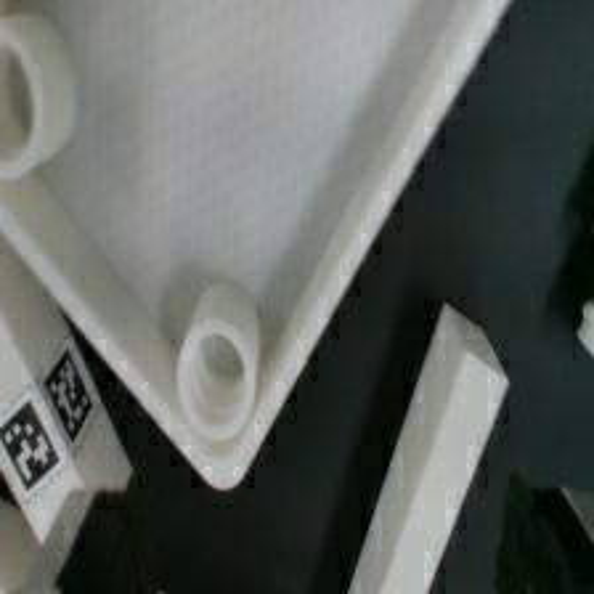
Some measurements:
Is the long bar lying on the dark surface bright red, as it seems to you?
White

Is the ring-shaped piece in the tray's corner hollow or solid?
Hollow

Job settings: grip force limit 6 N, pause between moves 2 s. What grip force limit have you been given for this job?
6 N

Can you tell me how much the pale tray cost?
I can't tell its price.

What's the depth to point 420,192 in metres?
0.192 m.

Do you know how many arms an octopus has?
An octopus has eight arms.

